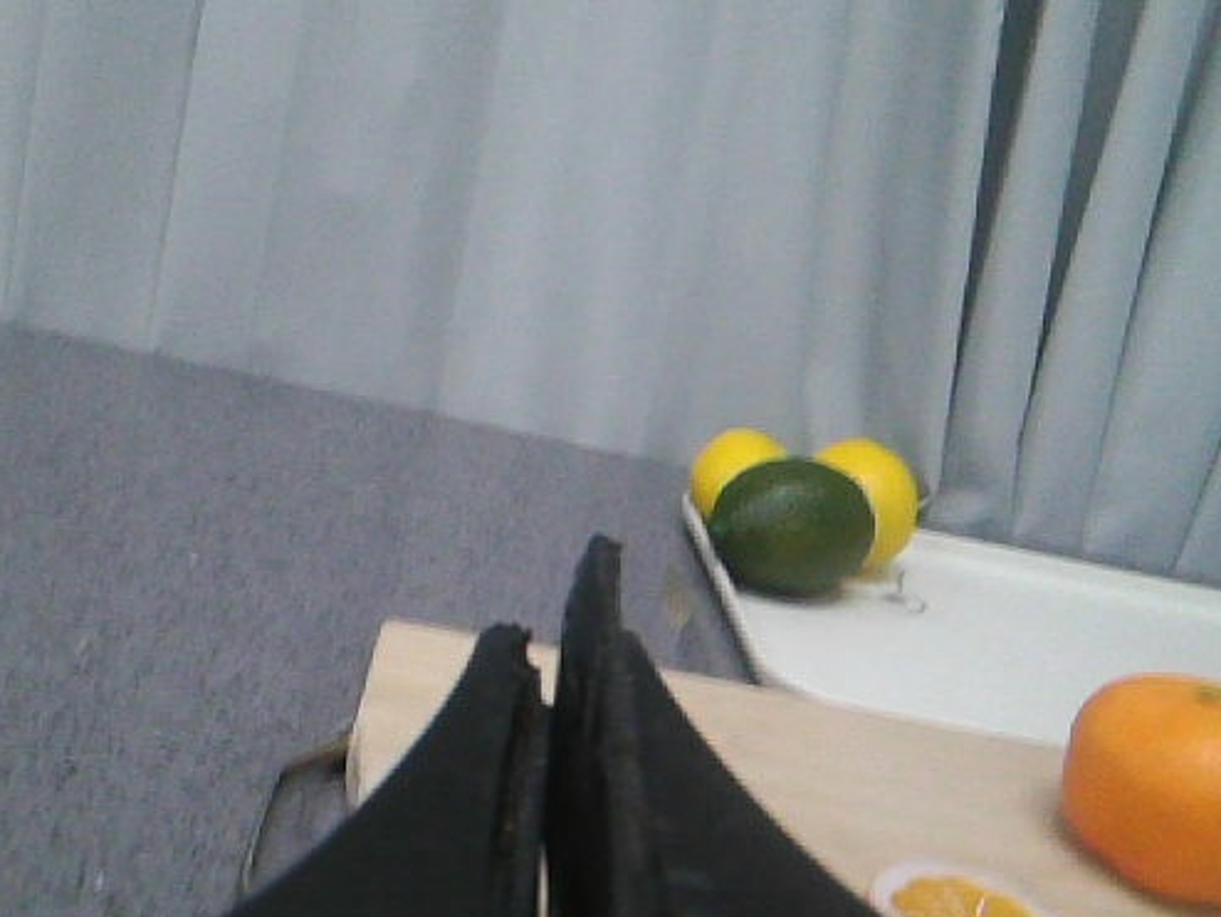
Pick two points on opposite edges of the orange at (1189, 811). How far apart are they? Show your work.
True size ≈ 6.7 cm
Opposite edges: (1170, 898), (1218, 684)
Size in the image = √((1218 - 1170)² + (898 - 684)²) = 219 px
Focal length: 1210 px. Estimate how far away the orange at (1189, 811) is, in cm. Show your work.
Depth = focal length × true size / size in the image = 1210 × 6.7 / 219 = 37.0 cm
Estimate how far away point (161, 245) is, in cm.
74.7
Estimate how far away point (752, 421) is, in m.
0.800
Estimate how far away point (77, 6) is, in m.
0.706
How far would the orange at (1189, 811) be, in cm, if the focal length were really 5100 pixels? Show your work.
Depth = focal length × true size / size in the image = 5100 × 6.7 / 219 = 156.0 cm
